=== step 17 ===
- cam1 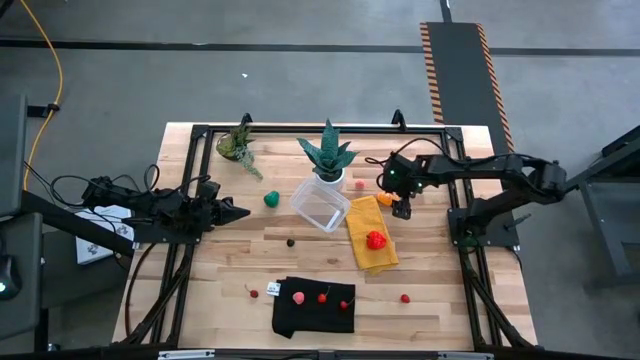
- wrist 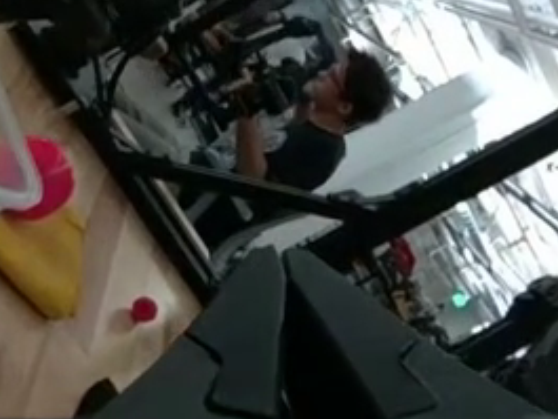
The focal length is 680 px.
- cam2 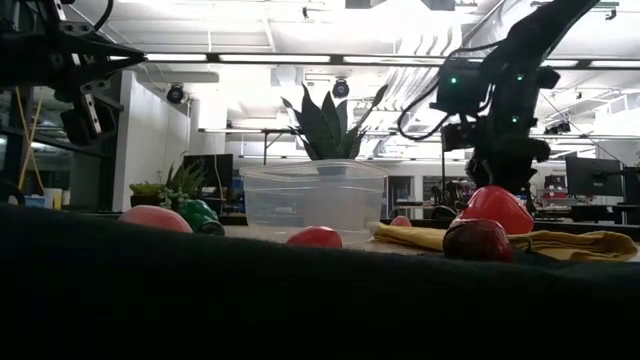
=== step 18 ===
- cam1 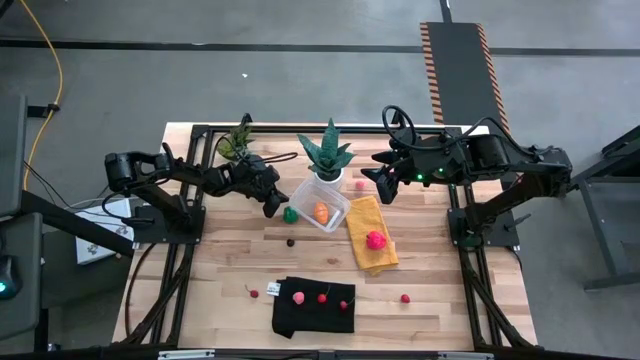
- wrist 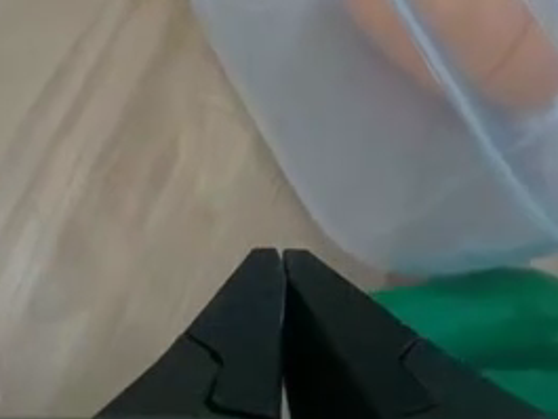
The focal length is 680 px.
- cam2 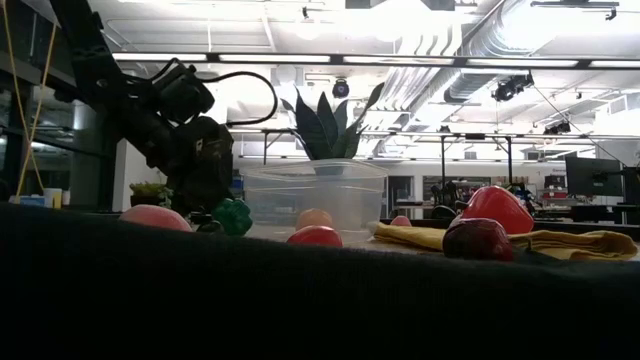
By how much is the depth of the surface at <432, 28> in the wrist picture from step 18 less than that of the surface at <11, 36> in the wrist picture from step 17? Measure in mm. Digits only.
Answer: 545
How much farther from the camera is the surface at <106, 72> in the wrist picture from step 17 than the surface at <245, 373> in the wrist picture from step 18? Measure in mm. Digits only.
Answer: 722
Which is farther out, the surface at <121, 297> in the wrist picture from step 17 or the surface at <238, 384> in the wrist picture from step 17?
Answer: surface at <121, 297> in the wrist picture from step 17
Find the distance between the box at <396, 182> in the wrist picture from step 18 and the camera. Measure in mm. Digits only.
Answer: 149
